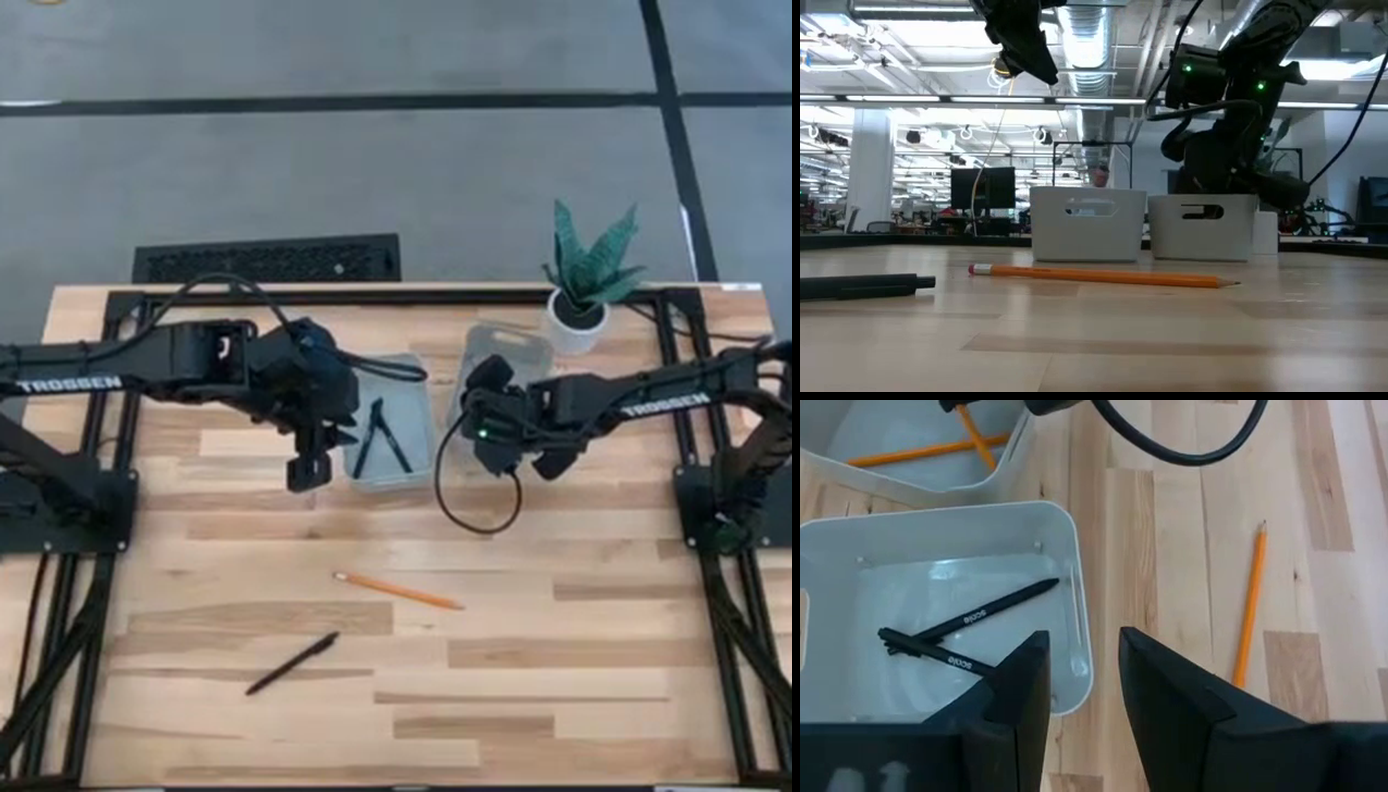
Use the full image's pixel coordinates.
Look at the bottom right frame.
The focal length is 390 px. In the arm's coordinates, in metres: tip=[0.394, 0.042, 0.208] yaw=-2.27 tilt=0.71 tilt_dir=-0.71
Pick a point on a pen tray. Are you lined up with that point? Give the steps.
Pen tray: pixel (807, 586)
Going straight down, the gripper lands at: (1063, 690)
Error right in the image ≈ -0.177 m
Error up in the image ≈ 0.069 m
Image right, in the arm's axes = (cos(yaw), sin(yaw)) = (cos(-2.27), sin(-2.27)) = (-0.644, -0.765)
Image up, in the arm's axes = (-sin(yaw), cos(yaw)) = (0.765, -0.644)
Move = error right * image right + error up * image up = -0.177 * (-0.644, -0.765) + 0.069 * (0.765, -0.644) = (0.167, 0.091) m
New position = tip + move = (0.394, 0.042) + (0.167, 0.091) = (0.561, 0.133) m
Distance to move = sqrt(0.167^2 + 0.091^2) = 0.190 m
Lined up (within 0.02 m)? 0.190 >= 0.02, so no
